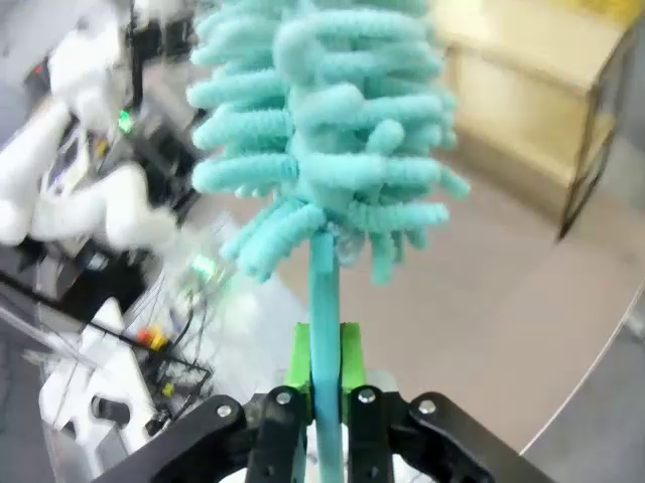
Along the camera's viewing axis, the spot at pixel (x=575, y=339) is 0.502 metres out.
The spot at pixel (x=483, y=16) lies at roughly 0.444 metres from the camera.
Measured from the camera, the farther of the spot at pixel (x=360, y=411) and the spot at pixel (x=510, y=208) is the spot at pixel (x=510, y=208).
The estimated depth of the spot at pixel (x=19, y=384) from the camera is 2.547 metres.
